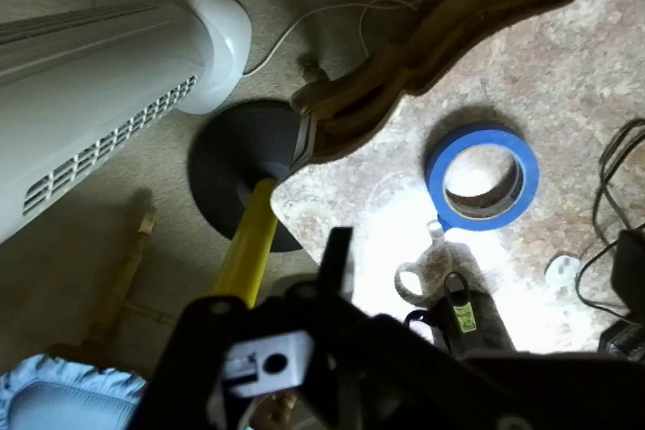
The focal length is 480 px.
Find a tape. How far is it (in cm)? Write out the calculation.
Pixel: (491, 216)
Opposite edges: (429, 194), (535, 159)
Size in the image = √((535 − 429)² + (194 − 159)²) = 112 px
True size ≈ 10.6 cm
Depth = focal length × true size / size in the image = 480 × 10.6 / 112 = 45.4 cm
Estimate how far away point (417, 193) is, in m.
0.498
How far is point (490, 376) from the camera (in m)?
0.088
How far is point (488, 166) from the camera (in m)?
0.490
